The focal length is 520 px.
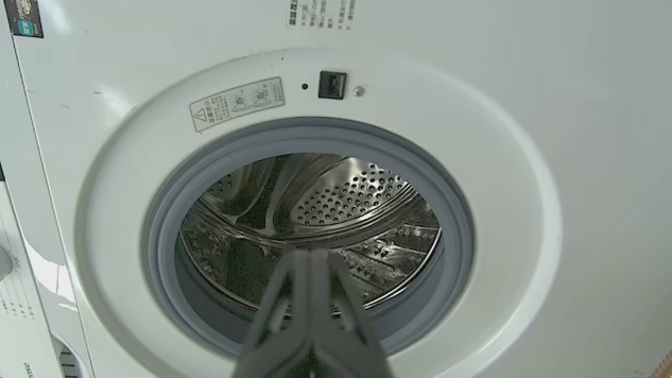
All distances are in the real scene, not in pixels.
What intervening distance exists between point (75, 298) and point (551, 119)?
48.7 cm

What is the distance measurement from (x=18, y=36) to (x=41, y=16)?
26 mm

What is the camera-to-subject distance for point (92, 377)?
0.588 m

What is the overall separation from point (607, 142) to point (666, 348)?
324 millimetres

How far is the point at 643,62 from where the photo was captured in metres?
0.429

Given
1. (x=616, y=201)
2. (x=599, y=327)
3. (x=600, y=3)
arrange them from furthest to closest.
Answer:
(x=599, y=327)
(x=616, y=201)
(x=600, y=3)

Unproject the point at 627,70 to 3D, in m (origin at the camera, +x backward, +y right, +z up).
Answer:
(-0.431, 0.227, 0.092)

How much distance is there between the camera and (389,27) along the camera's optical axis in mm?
397

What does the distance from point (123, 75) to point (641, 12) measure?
1.281 ft

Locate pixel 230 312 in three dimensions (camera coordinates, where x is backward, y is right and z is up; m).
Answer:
(-0.648, -0.135, -0.157)

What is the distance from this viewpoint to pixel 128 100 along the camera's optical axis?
1.357ft

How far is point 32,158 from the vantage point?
1.438 ft

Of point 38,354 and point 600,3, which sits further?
point 38,354

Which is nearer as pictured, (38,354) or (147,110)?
(147,110)

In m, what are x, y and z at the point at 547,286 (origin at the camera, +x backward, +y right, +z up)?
(-0.553, 0.219, -0.102)

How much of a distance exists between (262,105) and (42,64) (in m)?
0.171

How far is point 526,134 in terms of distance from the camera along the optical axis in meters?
0.457

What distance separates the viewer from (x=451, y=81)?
0.433 m

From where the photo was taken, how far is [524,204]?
51.2 cm

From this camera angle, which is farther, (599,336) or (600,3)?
(599,336)

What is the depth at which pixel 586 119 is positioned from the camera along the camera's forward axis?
0.452m

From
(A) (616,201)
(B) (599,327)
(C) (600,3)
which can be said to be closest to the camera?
(C) (600,3)

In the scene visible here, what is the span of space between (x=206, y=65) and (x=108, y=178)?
149mm
